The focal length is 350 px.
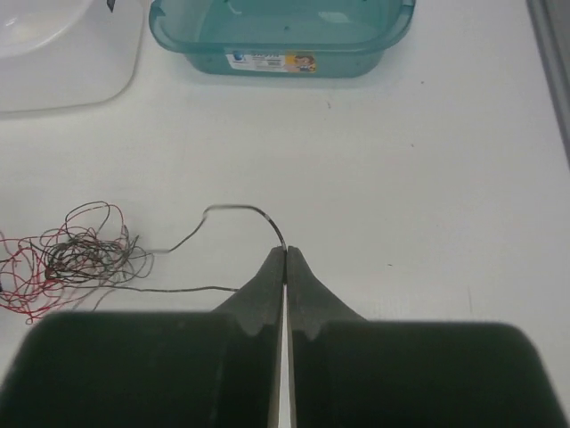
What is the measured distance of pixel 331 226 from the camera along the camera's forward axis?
17.74 inches

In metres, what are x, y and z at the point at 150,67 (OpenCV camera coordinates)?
(-0.234, -0.250, 0.581)

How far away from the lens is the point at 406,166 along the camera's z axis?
0.468 meters

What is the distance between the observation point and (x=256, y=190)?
0.481 metres

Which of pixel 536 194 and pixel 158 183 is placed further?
pixel 158 183

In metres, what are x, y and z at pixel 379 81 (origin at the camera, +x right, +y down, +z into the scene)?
(0.134, -0.200, 0.519)

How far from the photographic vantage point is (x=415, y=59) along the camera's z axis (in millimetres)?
526

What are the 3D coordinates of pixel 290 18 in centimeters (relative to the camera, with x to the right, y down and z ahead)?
(0.1, -32.9, 57.8)

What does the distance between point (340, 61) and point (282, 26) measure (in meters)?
0.165

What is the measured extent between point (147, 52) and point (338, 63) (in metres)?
0.340

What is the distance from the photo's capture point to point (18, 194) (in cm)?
52.6

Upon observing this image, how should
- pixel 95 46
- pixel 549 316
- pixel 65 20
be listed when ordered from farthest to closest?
pixel 95 46
pixel 65 20
pixel 549 316

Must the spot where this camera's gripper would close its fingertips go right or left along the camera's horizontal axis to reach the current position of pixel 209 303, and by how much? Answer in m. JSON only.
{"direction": "left", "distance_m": 0.099}

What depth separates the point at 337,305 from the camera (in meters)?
0.087

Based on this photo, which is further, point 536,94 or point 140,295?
point 536,94

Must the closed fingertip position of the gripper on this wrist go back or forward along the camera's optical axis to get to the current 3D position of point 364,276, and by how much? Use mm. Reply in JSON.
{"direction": "forward", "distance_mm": 275}

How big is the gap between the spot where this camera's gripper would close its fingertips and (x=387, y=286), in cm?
30.1

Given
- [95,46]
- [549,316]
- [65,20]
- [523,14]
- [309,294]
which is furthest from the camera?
[523,14]

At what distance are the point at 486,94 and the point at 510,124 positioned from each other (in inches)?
2.18

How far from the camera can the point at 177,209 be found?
484mm

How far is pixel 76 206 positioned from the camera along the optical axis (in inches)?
19.93

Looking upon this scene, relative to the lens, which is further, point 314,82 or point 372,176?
point 314,82

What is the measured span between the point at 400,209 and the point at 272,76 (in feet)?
0.905

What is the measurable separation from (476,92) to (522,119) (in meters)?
0.072

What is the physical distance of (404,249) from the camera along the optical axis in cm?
43.1

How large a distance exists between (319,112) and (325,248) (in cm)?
20.4

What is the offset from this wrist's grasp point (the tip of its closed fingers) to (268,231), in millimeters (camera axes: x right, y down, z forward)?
(-26, 2, 309)
